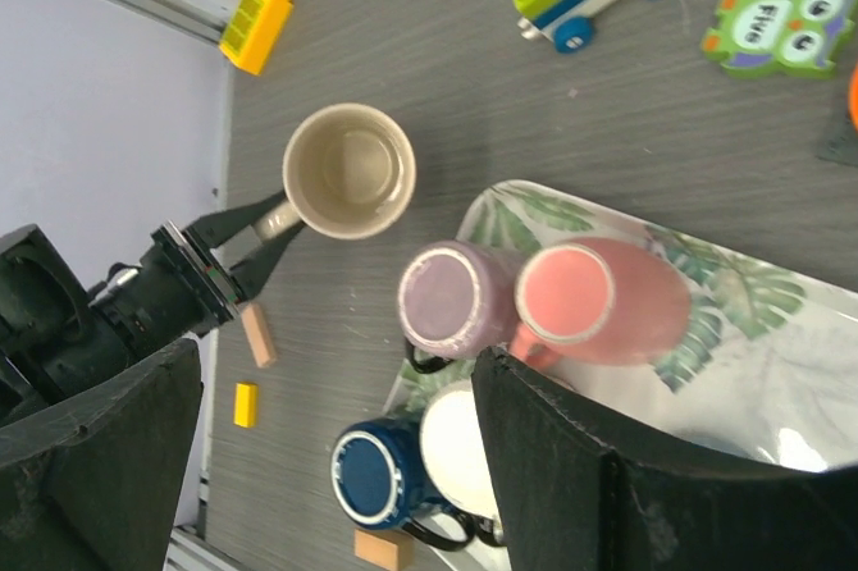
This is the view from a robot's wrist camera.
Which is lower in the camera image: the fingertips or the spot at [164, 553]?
the spot at [164, 553]

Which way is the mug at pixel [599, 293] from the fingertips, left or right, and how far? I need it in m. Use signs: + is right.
0.139

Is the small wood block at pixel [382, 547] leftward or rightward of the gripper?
right

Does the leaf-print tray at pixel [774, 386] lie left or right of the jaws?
right

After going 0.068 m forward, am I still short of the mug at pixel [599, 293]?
yes

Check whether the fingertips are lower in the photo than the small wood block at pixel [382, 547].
no

